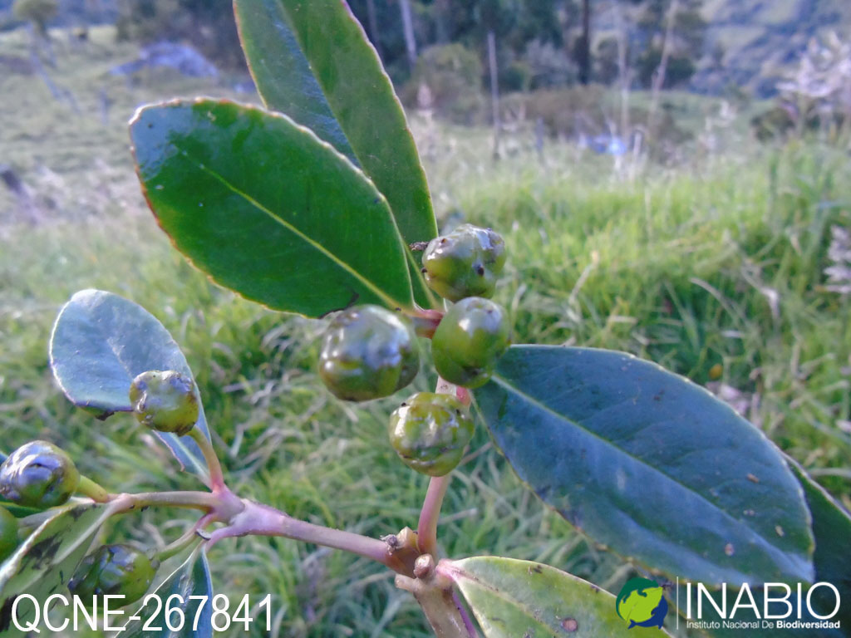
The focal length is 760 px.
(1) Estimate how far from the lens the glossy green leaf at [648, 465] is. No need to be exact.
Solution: about 14 centimetres
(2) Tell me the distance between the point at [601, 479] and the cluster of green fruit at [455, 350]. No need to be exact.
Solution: about 4 centimetres
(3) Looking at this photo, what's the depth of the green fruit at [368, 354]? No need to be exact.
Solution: about 11 centimetres
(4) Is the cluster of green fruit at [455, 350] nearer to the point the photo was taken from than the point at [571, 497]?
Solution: yes
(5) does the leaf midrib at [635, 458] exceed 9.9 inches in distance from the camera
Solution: no
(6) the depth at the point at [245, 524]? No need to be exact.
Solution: about 14 centimetres
